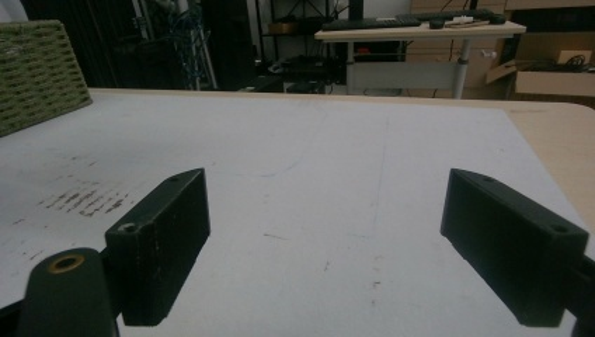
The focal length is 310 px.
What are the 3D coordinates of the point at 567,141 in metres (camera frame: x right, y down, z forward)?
(0.276, -0.027, 0.309)

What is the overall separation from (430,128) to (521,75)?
184.2cm

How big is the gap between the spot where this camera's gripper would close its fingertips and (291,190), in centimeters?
12.4

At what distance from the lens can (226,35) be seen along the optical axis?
7.447 ft

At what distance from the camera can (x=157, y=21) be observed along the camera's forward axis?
2.240m

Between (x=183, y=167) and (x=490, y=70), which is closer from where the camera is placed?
(x=183, y=167)

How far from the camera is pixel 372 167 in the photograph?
0.840 feet

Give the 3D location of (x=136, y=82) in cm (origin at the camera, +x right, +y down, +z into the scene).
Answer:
(-92.6, -49.6, 175.4)

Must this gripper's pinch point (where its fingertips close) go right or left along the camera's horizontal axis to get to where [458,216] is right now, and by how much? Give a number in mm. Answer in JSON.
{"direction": "right", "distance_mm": 42}

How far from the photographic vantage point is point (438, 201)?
0.211m

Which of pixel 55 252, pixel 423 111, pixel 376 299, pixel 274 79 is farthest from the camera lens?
pixel 274 79

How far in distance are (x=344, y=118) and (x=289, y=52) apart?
3096mm

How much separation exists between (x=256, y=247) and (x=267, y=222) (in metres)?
0.023

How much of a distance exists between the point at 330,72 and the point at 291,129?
8.350 ft

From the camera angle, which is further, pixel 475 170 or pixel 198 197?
pixel 475 170

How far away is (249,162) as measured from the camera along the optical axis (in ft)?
0.913

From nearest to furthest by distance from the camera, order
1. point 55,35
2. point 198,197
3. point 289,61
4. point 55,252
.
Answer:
point 198,197
point 55,252
point 55,35
point 289,61

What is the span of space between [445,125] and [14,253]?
37.2cm

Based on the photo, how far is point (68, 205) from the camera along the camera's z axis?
0.776 ft

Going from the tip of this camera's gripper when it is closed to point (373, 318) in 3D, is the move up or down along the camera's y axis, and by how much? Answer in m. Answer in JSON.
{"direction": "down", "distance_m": 0.063}

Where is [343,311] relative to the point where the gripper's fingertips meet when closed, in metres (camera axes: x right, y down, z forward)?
(0.013, 0.062, 0.032)

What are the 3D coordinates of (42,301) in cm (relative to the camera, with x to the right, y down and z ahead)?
(-4.2, 2.2, 5.0)

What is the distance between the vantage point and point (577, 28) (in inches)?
72.47

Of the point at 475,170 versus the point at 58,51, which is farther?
the point at 58,51

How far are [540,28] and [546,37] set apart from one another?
0.133 m

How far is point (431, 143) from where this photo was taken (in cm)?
28.6

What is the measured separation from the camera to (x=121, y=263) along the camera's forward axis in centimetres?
6.4
